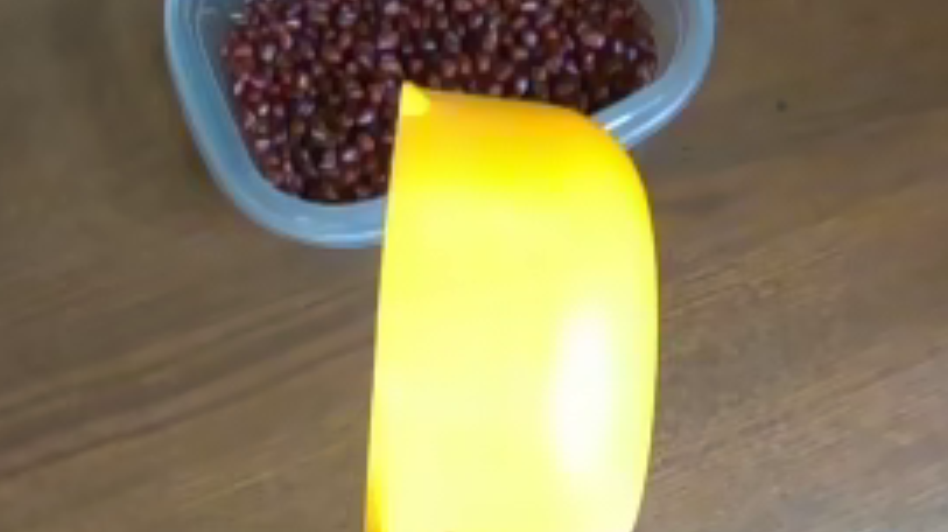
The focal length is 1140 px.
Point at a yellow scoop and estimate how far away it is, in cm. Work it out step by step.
Position in the image: (515, 369)
Opposite edges: (379, 344), (655, 365)
Apparent size = √((655 - 379)² + (365 - 344)²) = 277 px
Real size ≈ 2.6 cm
Distance = focal length × real size / apparent size = 1140 × 2.6 / 277 = 10.7 cm
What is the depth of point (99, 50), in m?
0.423
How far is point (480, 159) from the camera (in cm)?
11.1
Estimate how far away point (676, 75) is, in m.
0.335
